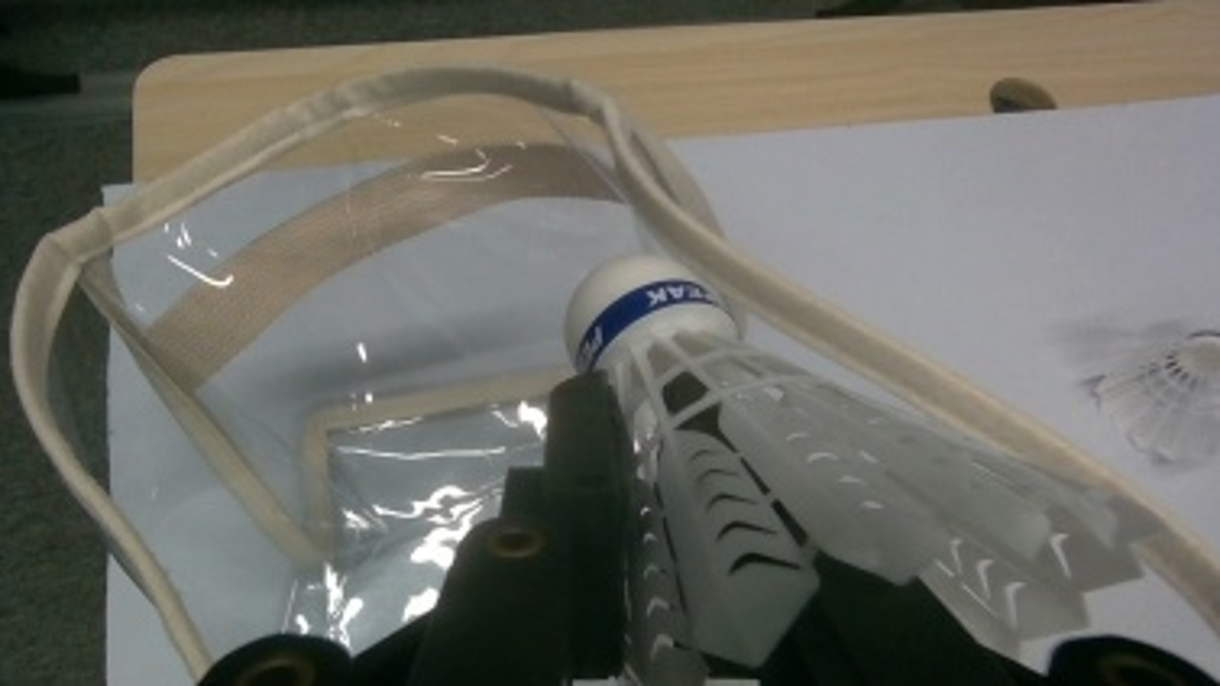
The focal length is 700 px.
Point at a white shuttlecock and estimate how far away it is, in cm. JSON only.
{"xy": [1173, 396], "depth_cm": 37.4}
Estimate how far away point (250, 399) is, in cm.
31.3
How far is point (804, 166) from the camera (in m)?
0.398
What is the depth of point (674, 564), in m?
0.077
